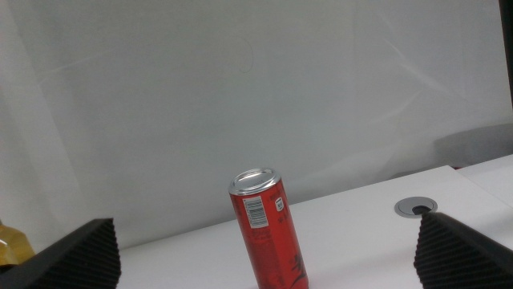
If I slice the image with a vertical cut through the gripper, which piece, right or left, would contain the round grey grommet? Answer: right
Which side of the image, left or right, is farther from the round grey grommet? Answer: left
